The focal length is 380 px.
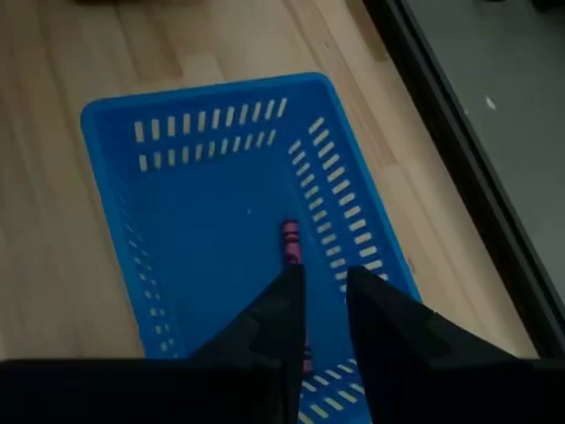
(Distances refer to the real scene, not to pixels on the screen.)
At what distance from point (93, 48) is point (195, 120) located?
8.9 centimetres

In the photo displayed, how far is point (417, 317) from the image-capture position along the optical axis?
7.2cm

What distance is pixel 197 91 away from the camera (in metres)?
0.17

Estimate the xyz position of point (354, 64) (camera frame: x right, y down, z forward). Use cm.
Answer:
(5.2, -10.6, 27.4)

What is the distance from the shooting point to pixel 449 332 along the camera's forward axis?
0.07 metres

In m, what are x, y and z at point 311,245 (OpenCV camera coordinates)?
(0.017, 0.019, 0.219)

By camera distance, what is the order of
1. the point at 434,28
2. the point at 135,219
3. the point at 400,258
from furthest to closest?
the point at 434,28 → the point at 135,219 → the point at 400,258

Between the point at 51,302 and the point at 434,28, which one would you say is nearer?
the point at 51,302

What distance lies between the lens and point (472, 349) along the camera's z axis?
6.0cm

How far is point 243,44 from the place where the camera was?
249 mm

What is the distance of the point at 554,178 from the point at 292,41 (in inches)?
66.35

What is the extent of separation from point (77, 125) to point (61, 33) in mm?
56

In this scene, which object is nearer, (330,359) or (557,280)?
(330,359)

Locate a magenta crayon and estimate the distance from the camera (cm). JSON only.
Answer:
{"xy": [290, 240], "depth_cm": 20.9}

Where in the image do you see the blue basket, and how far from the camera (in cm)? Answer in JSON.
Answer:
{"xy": [207, 224], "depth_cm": 20.6}

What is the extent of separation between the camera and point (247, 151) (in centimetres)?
22.1

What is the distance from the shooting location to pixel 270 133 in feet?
0.70

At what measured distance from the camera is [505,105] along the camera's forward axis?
156.4cm

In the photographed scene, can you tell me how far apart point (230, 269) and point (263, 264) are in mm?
18
